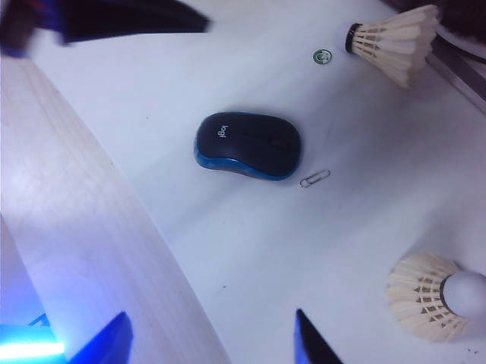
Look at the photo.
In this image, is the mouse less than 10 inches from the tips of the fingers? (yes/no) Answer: yes
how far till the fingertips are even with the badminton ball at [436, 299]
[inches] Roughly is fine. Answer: 3
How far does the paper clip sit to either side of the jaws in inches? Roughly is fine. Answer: right by 3
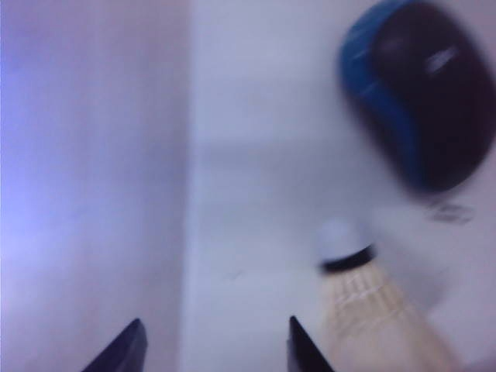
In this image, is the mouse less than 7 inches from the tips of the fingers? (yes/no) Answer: yes
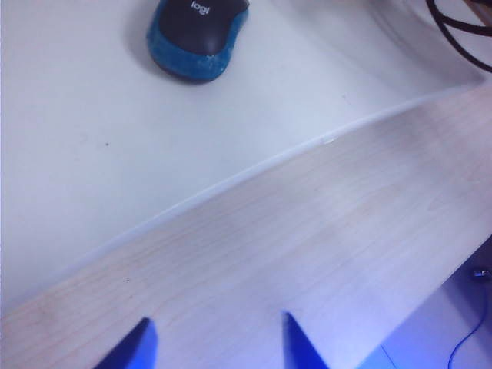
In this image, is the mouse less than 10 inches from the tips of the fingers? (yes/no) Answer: yes
